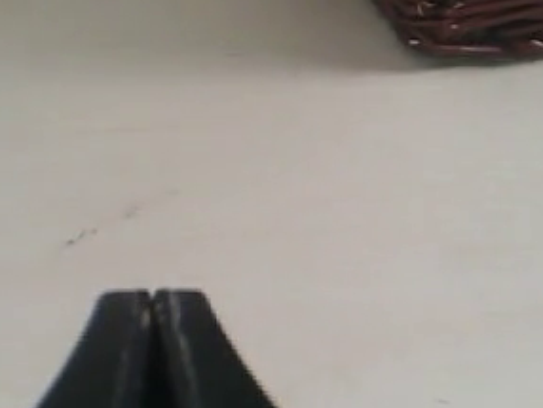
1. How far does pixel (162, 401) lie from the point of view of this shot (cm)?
9.6cm
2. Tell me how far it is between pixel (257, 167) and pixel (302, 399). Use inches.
4.8in
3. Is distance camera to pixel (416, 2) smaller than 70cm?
Yes
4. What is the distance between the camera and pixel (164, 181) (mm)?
408mm
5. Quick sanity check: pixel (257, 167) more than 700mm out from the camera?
No
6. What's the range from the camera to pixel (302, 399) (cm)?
32.4cm
